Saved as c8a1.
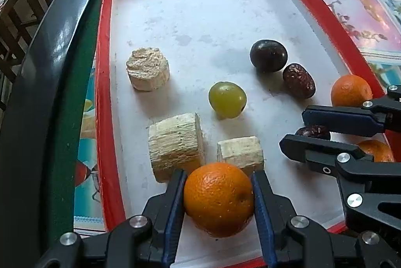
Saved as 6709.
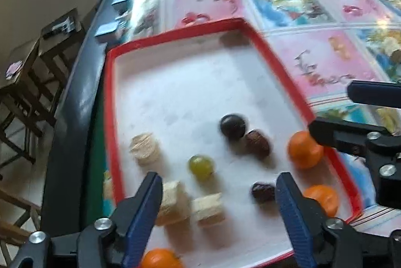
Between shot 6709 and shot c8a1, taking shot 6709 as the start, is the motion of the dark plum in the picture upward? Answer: yes
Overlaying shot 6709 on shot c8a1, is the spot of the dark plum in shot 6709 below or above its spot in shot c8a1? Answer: below
